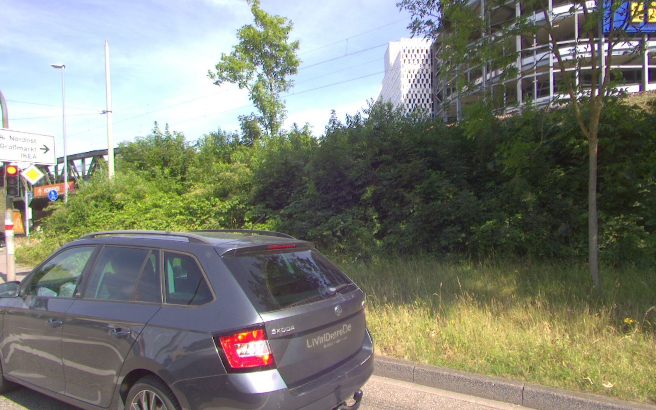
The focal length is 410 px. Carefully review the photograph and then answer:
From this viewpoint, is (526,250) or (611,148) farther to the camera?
(611,148)

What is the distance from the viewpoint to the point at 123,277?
11.3 ft

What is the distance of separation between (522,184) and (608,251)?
2448 mm

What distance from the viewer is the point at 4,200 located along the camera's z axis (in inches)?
2021

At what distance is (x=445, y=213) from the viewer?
10114 millimetres

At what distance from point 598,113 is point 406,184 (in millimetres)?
5490

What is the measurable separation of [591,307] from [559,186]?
7500 millimetres

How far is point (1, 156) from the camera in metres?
11.3

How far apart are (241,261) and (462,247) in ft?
27.8

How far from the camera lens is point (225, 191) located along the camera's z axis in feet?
47.9

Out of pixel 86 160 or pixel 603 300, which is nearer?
pixel 603 300

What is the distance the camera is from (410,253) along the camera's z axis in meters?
10.1

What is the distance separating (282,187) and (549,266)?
786cm

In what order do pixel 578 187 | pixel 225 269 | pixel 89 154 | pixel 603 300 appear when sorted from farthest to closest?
1. pixel 89 154
2. pixel 578 187
3. pixel 603 300
4. pixel 225 269

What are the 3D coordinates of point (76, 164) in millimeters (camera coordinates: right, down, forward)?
(-26785, -4142, 44761)

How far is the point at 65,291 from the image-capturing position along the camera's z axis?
3239 mm

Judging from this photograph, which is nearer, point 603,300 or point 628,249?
point 603,300

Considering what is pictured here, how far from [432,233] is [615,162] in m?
5.24

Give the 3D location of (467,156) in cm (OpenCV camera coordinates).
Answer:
(398, -132, 1188)

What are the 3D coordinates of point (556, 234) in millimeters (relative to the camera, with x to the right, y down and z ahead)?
(5429, 666, 9700)

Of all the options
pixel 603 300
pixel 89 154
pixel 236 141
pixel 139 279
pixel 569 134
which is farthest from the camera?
pixel 89 154

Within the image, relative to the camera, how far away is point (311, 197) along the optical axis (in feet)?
37.9

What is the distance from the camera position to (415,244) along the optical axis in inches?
399
